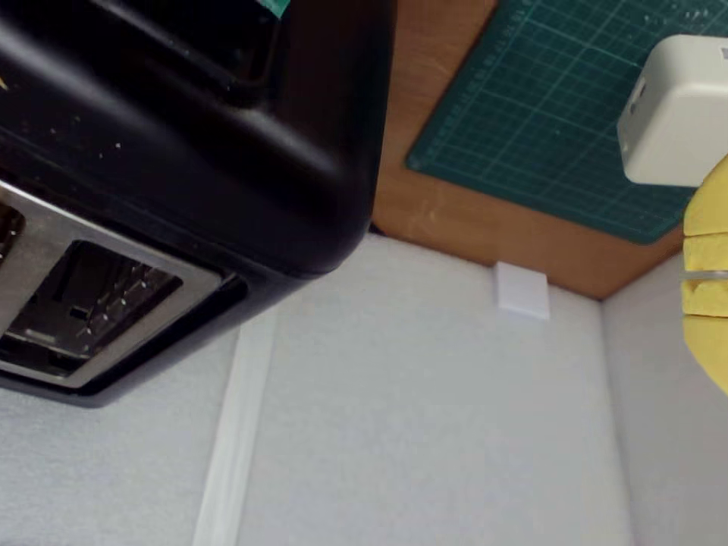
- Find the depth of the spot at (66, 485). Use meters. Tell me briefly.
- Roughly 0.494 m from the viewpoint.
- If I'm looking through this camera, how far away is the spot at (130, 481)? Use meters. Tell me briefly.
- Estimated at 0.511 m.
- What distance is the spot at (412, 506) from the camera at? Use meters. Tell me briefly.
- 0.581 m or so.
- Give me the range from the camera to the spot at (118, 515). Use meters. Tell me briefly.
- Roughly 0.495 m from the viewpoint.
- Where along the depth axis is the spot at (436, 524), counting from the camera? Use meters. Tell me briefly.
- That's 0.580 m.
- Give me the range from the camera to the spot at (233, 397). Use meters. Tell me briefly.
- Looks like 0.572 m.
- Report the point-to-point distance between the spot at (118, 515) and the spot at (130, 481). Use meters. Tell me briefly.
- Roughly 0.029 m.
- Give the depth of the spot at (526, 120) relative to the camera. Use meters. Tell me briefly.
- 0.564 m or so.
